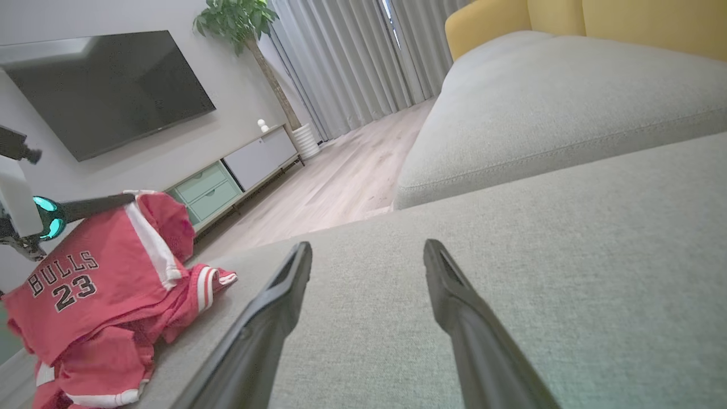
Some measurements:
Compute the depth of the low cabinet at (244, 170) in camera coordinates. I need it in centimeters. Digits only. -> 236.6
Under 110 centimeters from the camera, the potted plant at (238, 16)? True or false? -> false
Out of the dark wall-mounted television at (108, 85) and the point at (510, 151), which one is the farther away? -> dark wall-mounted television at (108, 85)
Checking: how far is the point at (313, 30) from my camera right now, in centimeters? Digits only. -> 329.1
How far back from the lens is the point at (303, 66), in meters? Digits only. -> 3.548
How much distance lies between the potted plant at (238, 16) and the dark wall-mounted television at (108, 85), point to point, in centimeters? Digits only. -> 145.1
